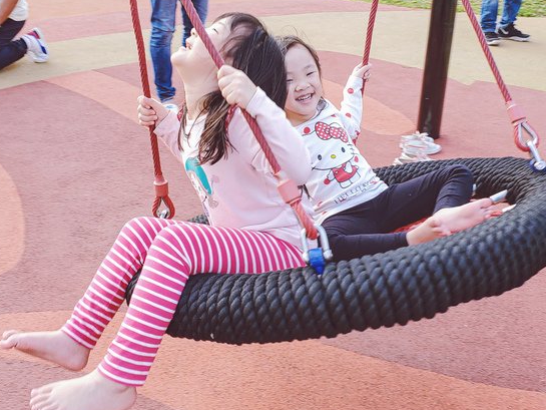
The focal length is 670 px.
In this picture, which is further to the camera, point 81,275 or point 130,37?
point 130,37

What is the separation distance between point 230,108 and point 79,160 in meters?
2.14

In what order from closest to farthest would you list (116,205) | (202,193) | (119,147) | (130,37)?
(202,193) < (116,205) < (119,147) < (130,37)

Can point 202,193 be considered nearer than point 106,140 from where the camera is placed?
Yes

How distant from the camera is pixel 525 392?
2106 millimetres

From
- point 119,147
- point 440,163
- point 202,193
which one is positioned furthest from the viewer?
point 119,147

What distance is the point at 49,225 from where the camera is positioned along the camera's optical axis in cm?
310

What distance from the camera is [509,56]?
18.5 ft

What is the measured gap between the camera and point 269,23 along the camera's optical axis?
260 inches

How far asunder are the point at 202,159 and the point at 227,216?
190 millimetres

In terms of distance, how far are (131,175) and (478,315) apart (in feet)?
6.41

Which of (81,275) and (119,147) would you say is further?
(119,147)

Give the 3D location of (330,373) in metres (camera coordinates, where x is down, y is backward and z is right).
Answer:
(0.55, -2.20, 0.19)

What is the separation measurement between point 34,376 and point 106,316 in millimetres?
528

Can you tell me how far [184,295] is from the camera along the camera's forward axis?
169cm

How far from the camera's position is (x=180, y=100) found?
4.65 meters

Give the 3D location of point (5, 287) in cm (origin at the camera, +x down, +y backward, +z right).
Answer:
(32, -265, -106)

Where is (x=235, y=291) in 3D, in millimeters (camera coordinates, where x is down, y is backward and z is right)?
(209, -1631, -90)

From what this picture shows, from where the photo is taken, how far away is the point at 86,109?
4485 mm

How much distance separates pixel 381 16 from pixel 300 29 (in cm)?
110

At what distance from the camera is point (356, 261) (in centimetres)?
163

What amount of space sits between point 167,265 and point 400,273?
1.88 feet

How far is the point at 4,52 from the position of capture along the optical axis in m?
5.09
